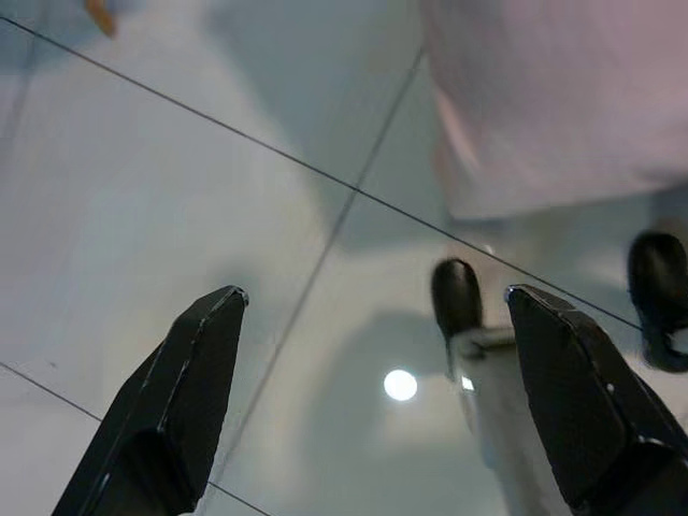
(1) how about pixel column 578, row 376, is it farther than 4.6cm from the camera
Solution: yep
(2) If I'm looking through this camera, how far away is pixel column 556, row 468? A rough figure will do.
Solution: The depth is 9cm.
(3) Camera-to-pixel column 289, row 183 range? A rough figure will do.
Solution: Around 67cm.
(4) Which has the lower depth value, pixel column 466, row 248 or pixel column 553, row 372?
Solution: That would be pixel column 553, row 372.
